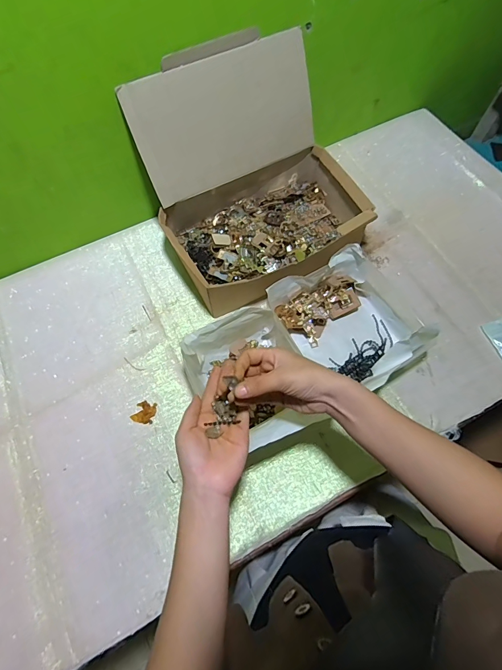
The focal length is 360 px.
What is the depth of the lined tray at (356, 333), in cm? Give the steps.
Edges: (282, 279), (381, 387)
Physical size ~ 23.9 cm
Size in pixels = sqrt((381 - 282)**2 + (387 - 279)**2) = 147 px
Depth = focal length * physical size / size in pixels = 360 * 23.9 / 147 = 58.5 cm
